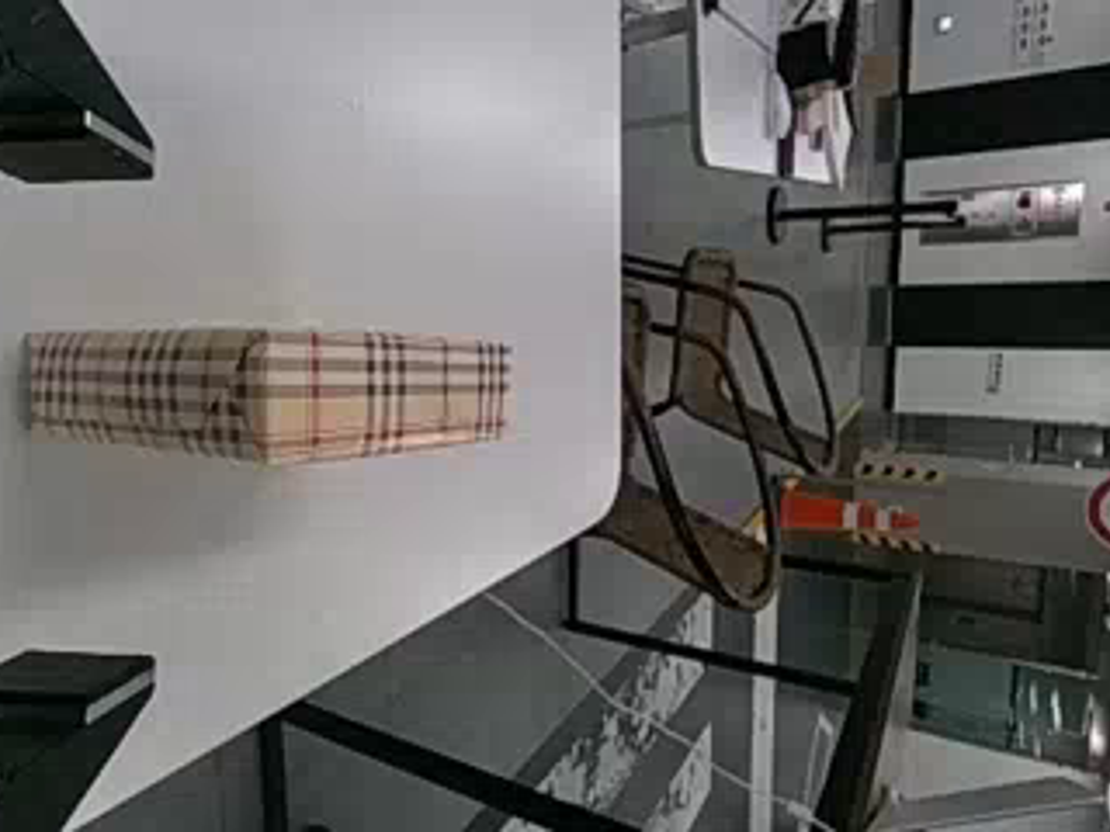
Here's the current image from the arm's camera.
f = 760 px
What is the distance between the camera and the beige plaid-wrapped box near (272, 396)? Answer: 16.3 cm
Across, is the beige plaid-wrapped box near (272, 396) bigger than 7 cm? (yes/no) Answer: no
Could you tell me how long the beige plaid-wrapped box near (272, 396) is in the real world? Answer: 13.6 cm
